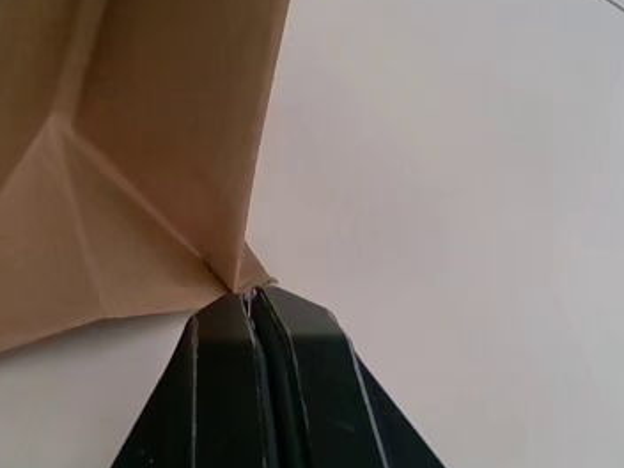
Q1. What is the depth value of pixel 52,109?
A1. Approx. 142 millimetres.

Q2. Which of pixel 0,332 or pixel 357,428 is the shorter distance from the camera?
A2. Pixel 357,428.

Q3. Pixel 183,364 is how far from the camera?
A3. Approx. 72 millimetres.

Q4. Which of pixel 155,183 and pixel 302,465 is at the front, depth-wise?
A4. Pixel 302,465.

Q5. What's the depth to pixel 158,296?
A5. Approx. 133 millimetres.

